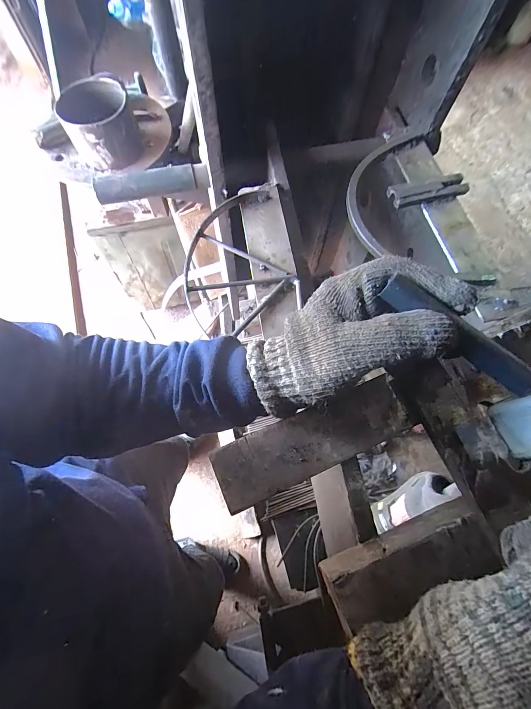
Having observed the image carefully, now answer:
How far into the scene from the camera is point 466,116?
1.772m

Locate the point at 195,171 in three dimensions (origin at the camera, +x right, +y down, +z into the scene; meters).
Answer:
(-0.099, -0.258, 0.448)

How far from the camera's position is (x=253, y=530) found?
1.091 meters

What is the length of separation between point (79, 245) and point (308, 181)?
1172 mm

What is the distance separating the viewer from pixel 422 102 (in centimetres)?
41.4

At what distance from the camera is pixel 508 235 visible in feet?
4.916

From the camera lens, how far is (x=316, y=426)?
257 mm

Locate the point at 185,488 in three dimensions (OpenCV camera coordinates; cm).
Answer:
(-29.5, 49.1, 116.5)

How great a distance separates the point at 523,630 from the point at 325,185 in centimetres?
58.7

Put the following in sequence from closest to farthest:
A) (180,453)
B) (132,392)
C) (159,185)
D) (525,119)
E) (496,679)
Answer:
(496,679), (132,392), (159,185), (180,453), (525,119)

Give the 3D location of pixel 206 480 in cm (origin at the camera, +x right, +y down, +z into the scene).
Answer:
(-21.8, 46.6, 117.6)

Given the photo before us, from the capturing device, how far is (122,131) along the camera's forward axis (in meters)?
0.509

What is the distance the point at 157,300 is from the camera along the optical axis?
1.282 m

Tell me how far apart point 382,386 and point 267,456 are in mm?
112

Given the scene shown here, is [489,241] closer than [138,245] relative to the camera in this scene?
No

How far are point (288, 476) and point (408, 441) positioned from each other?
1127 millimetres

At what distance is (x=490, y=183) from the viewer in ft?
5.348

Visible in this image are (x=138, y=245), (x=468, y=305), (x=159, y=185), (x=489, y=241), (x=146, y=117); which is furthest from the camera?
(x=489, y=241)

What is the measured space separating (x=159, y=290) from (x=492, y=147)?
1906 millimetres

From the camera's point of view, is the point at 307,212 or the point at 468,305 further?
the point at 307,212

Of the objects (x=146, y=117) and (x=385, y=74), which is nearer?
(x=385, y=74)

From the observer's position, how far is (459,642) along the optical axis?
15.1 centimetres

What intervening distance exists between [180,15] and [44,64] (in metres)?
1.671
